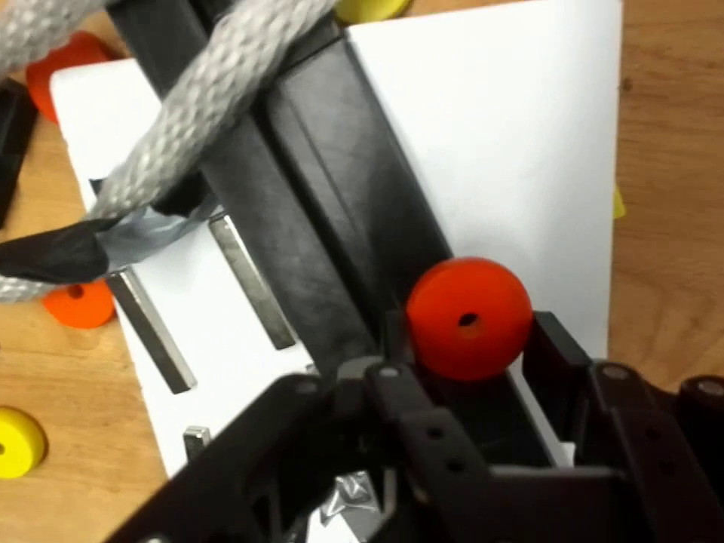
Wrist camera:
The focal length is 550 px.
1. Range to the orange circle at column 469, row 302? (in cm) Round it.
15 cm.
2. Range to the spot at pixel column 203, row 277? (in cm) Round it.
23 cm.
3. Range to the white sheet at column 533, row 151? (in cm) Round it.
19 cm.
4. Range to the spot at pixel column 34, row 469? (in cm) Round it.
29 cm.
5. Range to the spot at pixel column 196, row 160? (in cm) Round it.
19 cm.
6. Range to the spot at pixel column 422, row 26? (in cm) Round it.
18 cm.
